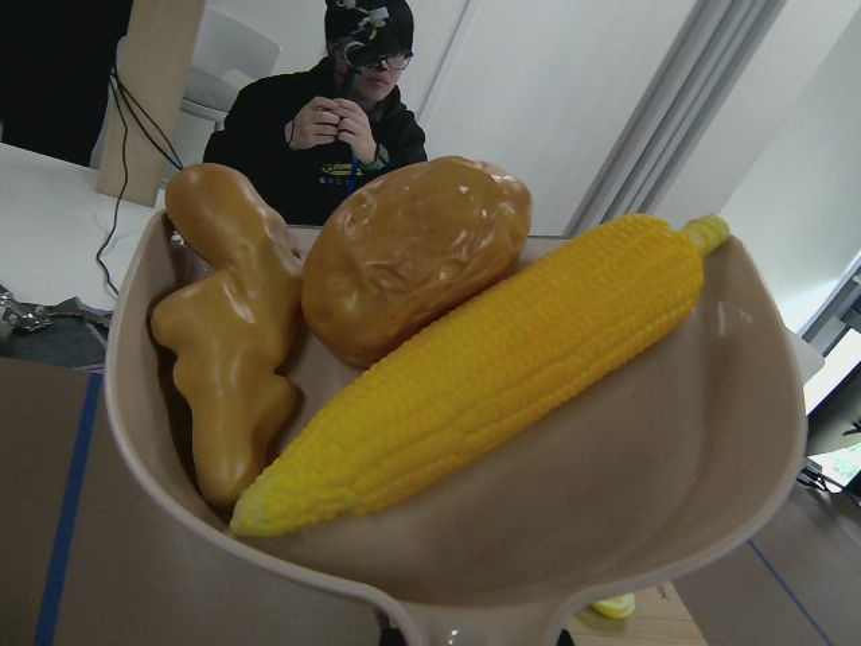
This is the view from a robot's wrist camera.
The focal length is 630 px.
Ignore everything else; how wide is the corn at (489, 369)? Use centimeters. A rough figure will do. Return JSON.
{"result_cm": 4}
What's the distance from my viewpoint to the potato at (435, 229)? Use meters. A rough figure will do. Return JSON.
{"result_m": 0.18}
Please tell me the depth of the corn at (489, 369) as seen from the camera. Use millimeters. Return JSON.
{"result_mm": 162}
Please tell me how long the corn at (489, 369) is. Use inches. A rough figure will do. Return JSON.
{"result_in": 7}
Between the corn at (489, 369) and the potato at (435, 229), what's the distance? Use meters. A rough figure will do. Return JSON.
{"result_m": 0.04}
